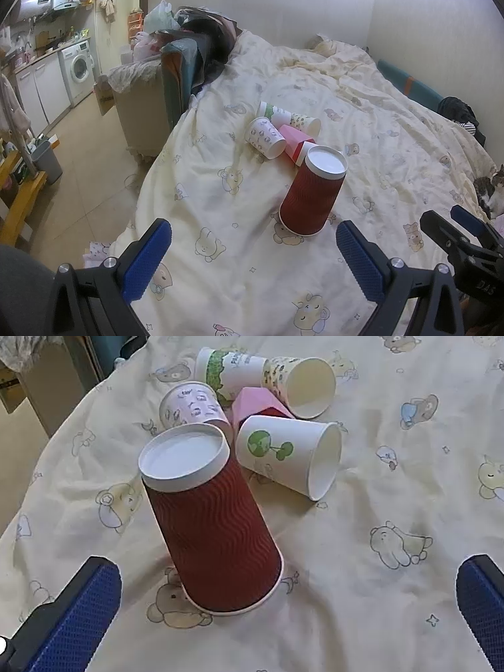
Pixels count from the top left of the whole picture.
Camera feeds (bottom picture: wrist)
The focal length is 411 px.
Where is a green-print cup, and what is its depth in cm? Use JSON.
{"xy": [295, 454], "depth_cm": 34.3}
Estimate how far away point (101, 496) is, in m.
0.387
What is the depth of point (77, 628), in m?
0.079
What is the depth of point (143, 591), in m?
0.310
